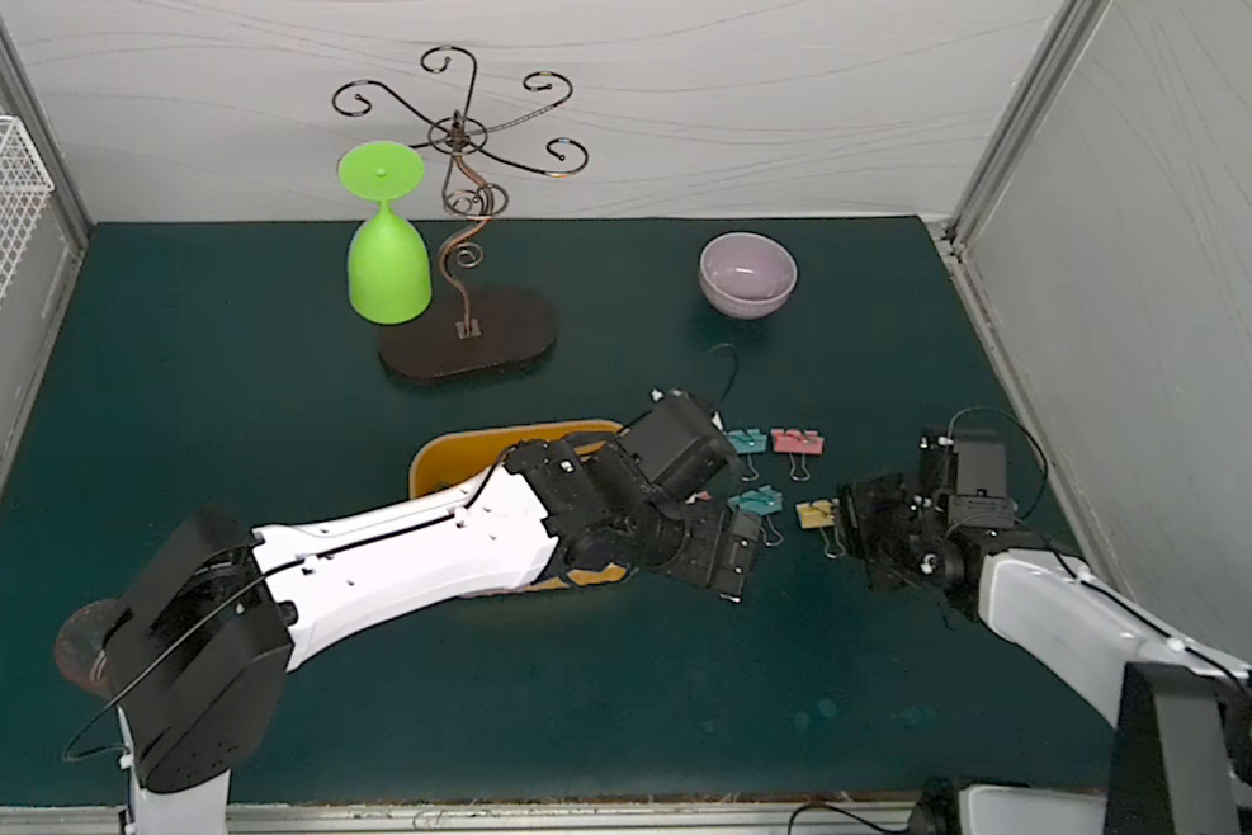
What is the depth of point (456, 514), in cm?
53.5
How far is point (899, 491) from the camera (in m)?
0.84
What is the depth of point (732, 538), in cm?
70.9
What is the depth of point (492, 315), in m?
1.12
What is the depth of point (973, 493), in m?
0.72
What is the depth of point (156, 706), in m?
0.47
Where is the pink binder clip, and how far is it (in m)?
(798, 446), 1.007 m
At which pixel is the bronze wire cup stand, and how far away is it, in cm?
(469, 329), 110.9 cm
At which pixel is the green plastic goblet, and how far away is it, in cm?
(390, 276), 88.5 cm
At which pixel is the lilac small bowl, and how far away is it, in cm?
(745, 276), 116.6 cm
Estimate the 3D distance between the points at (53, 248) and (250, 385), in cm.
34.9
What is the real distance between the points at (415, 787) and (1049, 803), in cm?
48.1
